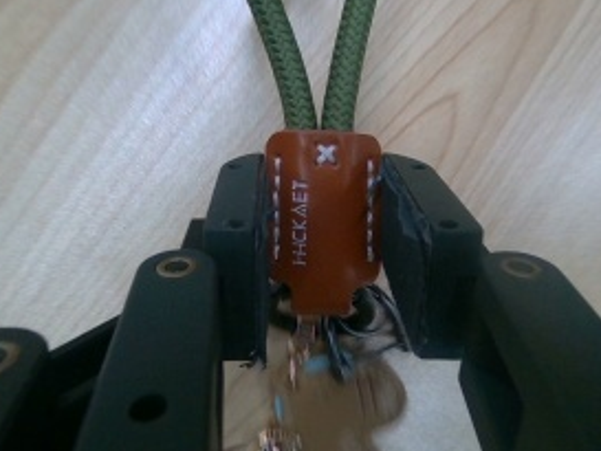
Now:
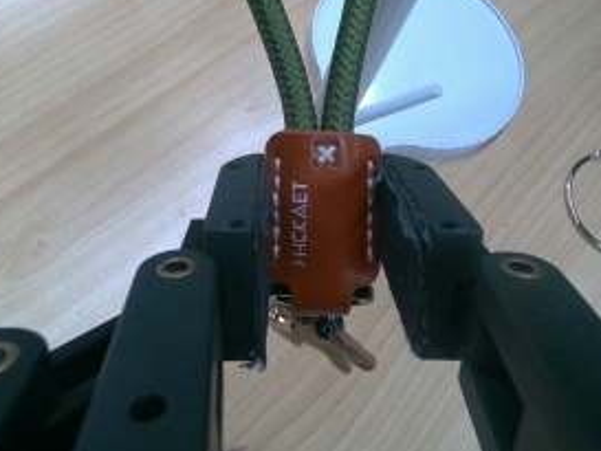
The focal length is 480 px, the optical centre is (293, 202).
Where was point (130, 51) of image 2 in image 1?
out of view
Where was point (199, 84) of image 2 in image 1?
out of view
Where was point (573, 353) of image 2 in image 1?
on the gripper
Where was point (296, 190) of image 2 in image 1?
moved
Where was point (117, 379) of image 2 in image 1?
on the gripper
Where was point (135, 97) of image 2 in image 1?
out of view
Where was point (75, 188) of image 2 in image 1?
out of view
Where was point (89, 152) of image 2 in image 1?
out of view
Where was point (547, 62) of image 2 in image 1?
out of view
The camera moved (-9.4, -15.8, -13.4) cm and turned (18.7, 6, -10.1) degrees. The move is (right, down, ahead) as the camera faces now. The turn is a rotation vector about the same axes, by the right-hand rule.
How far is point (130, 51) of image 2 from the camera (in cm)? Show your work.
In image 1: out of view, so can't triangulate
Estimated depth ≈ 33.0 cm
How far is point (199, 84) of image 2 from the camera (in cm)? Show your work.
In image 1: out of view, so can't triangulate
Estimated depth ≈ 33.0 cm
